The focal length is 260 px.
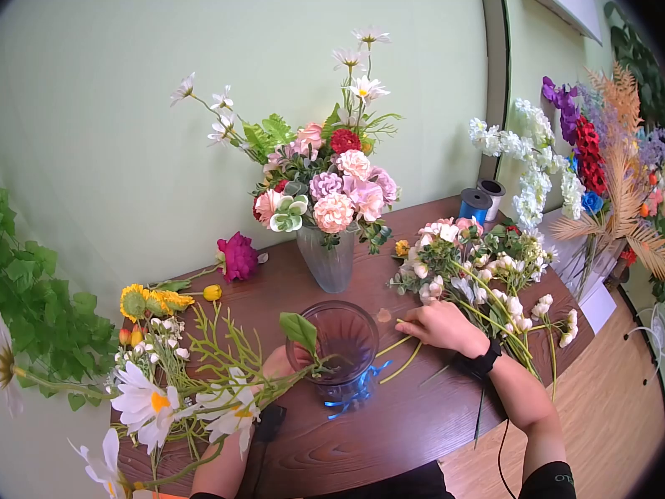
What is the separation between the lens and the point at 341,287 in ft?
1.721

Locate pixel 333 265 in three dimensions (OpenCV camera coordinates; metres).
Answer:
(0.002, 0.029, 0.466)

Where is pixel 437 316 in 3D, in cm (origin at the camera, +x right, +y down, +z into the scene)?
(17.2, 10.7, 38.4)

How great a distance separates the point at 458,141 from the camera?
64.5 centimetres

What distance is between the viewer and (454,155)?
67.3 centimetres

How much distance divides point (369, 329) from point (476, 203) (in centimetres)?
48.4

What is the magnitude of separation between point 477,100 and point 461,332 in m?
0.627

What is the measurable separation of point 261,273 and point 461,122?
692 mm

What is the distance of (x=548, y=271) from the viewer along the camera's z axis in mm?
492

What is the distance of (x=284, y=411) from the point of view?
1.185ft

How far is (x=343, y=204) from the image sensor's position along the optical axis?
277 millimetres

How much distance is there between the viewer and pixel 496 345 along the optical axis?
326mm

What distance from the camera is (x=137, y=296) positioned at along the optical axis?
1.648 feet

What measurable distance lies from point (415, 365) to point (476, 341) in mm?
122

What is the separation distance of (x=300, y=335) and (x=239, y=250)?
417mm

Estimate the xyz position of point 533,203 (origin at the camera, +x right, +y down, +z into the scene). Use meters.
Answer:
(0.535, -0.124, 0.519)

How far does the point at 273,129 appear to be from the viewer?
1.186 ft
